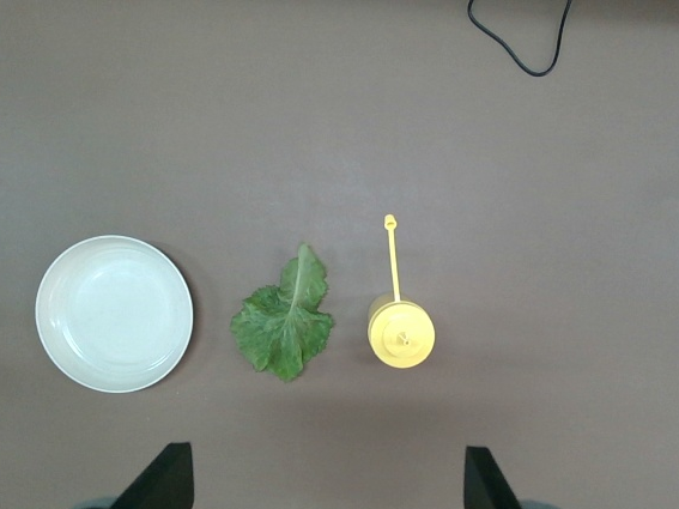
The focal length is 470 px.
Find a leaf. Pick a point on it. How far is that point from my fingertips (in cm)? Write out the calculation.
Where the fingertips would meet: at (332, 458), depth ≈ 16.4 cm
Leaf: at (279, 328), depth ≈ 58.3 cm
Forward = object depth - fingertip depth = 58.3 - 16.4 = 41.9 cm
Right of the fingertips ≈ -9.4 cm
Down from the fingertips ≈ -1.0 cm
Total distance = sqrt(forward^2 + right^2 + down^2) = sqrt(41.9^2 + (-9.4)^2 + (-1.0)^2) = 43.0 cm
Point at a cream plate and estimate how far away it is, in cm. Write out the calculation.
Location: (114, 304)
Opposite edges: (36, 314), (192, 314)
Apparent size = 192 - 36 = 156 px
Real size ≈ 19.5 cm
Distance from the camera = focal length * real size / apparent size = 470 * 19.5 / 156 = 58.8 cm
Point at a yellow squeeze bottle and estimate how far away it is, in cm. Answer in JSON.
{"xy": [401, 329], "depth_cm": 42.5}
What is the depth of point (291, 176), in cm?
59.1
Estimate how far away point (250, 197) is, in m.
0.59
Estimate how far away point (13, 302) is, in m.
0.60
